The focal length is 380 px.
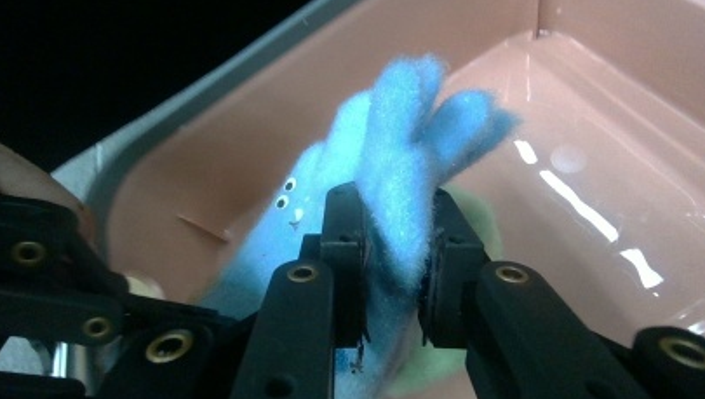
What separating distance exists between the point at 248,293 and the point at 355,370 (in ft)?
0.147

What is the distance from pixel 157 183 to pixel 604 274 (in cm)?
21.9

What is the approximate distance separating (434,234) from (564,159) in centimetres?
14.0

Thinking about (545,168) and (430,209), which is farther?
(545,168)

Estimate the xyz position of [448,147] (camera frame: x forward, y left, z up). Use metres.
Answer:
(0.093, -0.023, 0.013)

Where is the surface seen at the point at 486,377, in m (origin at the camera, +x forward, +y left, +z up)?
(0.063, -0.022, -0.030)

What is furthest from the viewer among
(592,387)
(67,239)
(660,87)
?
(660,87)

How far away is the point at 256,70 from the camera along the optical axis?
0.182 metres

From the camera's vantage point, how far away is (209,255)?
225 millimetres

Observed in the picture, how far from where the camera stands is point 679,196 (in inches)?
6.48

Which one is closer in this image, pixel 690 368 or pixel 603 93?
pixel 690 368

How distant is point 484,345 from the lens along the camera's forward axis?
6.4 cm

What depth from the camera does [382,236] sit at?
0.084 meters

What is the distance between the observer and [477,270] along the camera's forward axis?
0.076 metres

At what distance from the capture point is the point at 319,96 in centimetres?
20.4

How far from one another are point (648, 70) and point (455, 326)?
179 mm

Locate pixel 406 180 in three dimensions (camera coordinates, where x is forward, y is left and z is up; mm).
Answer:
(83, -12, 4)

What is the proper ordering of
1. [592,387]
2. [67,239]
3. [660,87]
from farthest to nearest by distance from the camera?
[660,87] > [67,239] > [592,387]

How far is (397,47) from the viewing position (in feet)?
0.661

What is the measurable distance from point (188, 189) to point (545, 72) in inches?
8.25

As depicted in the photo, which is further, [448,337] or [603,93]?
[603,93]

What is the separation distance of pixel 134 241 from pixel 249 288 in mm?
103

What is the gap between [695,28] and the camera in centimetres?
15.0
